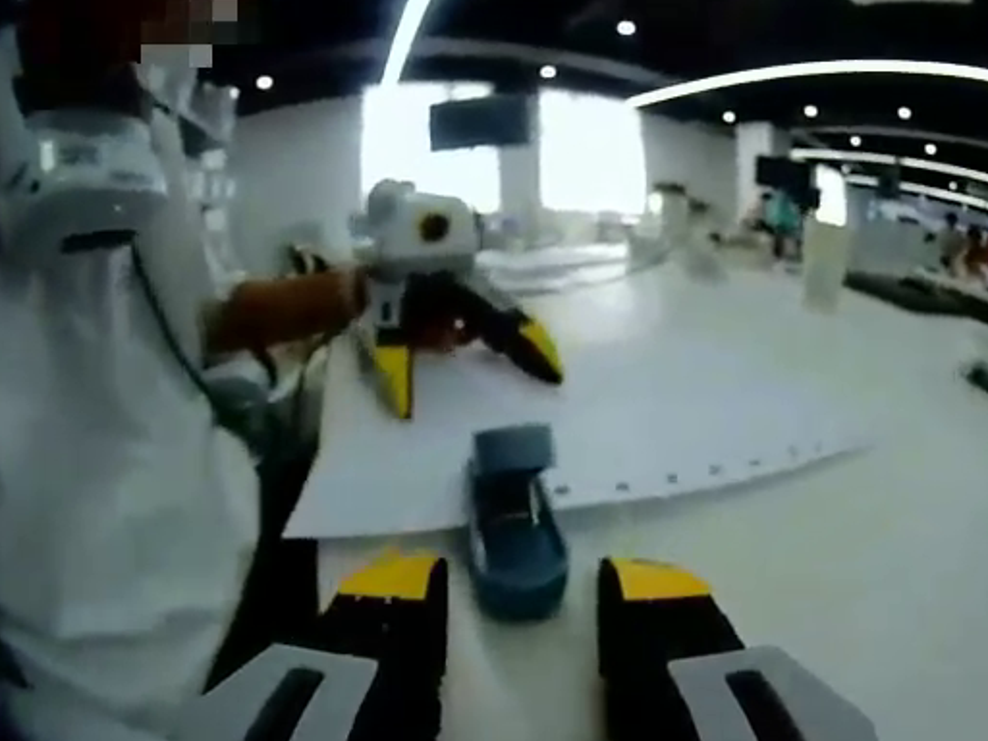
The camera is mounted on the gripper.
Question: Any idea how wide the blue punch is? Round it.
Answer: Probably around 0.03 m.

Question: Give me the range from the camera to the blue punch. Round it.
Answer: About 0.12 m.

